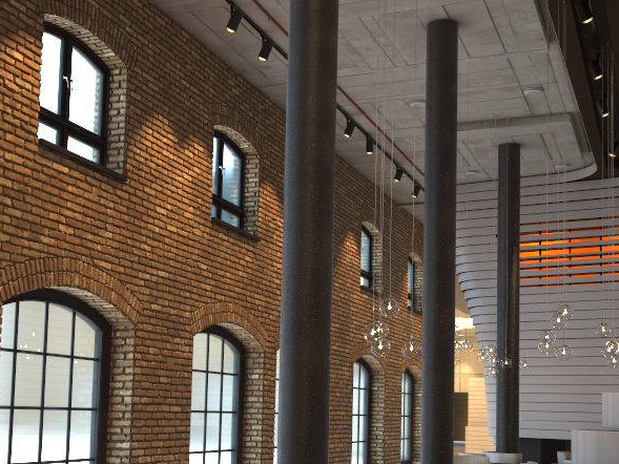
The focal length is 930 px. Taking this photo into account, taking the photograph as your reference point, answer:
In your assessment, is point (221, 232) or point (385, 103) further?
point (385, 103)

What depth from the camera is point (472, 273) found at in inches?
770

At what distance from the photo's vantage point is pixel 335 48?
7123mm

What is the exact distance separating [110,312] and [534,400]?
11.0 metres

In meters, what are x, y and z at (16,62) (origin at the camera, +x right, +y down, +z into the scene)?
(-2.77, -1.59, 8.83)

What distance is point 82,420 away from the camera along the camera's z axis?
10071 millimetres

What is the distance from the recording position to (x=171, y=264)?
11.4m

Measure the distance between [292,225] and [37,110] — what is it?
361 centimetres

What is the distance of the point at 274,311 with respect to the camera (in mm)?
14530

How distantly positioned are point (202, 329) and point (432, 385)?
10.7 ft

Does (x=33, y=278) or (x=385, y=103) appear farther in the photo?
(x=385, y=103)

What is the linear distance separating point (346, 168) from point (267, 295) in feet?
15.5

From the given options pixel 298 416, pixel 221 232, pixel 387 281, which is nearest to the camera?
pixel 298 416

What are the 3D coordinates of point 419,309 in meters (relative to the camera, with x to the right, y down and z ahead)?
(2.81, 1.98, 23.74)

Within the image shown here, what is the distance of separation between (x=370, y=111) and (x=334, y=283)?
3.54 metres

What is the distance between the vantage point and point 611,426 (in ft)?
14.4

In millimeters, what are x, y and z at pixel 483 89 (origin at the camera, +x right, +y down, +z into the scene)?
(2578, -2087, 14212)

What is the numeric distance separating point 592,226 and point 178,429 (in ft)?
34.1

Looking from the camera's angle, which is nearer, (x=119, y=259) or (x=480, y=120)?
(x=119, y=259)

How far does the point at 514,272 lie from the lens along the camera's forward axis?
16.0m

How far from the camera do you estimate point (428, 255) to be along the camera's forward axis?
10979mm

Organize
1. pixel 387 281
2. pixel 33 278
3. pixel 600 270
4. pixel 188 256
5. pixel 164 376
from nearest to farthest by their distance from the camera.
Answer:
pixel 33 278
pixel 164 376
pixel 188 256
pixel 600 270
pixel 387 281

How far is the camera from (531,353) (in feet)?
61.6
